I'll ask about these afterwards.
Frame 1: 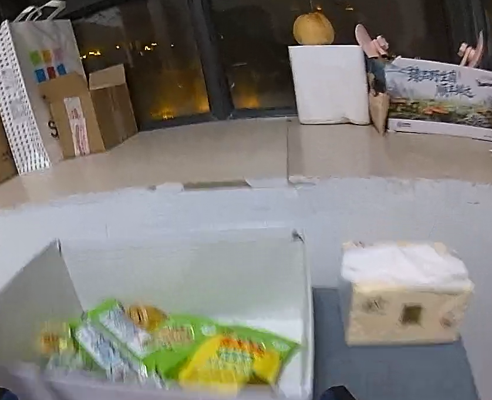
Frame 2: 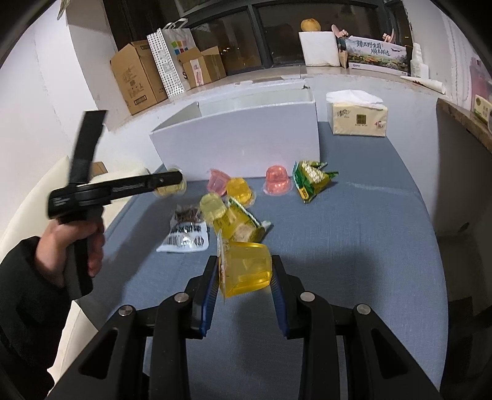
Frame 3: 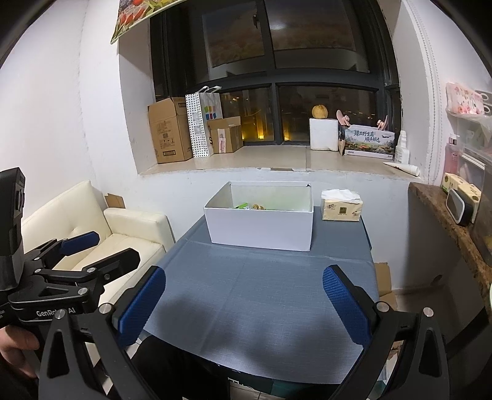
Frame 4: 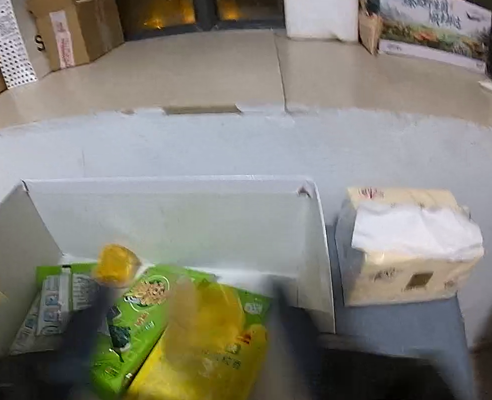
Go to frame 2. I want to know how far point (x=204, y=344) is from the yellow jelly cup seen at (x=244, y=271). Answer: Straight line: 11.5 centimetres.
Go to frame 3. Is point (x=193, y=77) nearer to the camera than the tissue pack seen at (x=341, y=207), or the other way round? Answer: the tissue pack seen at (x=341, y=207)
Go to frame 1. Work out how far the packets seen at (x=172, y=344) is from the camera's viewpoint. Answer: Depth: 32.9 centimetres.
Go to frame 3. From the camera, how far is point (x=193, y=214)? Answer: That's 97.8 centimetres.
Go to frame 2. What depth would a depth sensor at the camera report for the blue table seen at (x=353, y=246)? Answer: 18.3 centimetres.
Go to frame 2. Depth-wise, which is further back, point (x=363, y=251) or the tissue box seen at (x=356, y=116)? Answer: The tissue box seen at (x=356, y=116) sits farther back.
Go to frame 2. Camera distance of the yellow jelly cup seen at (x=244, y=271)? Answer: It's roughly 10.1 centimetres from the lens.
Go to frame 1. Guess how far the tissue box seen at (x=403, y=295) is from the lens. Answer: 31.6 centimetres, roughly.
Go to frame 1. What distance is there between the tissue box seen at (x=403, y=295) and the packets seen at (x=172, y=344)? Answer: Around 23.4 centimetres, point to point.
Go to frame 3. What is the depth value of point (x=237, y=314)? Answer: 34.0 centimetres from the camera.
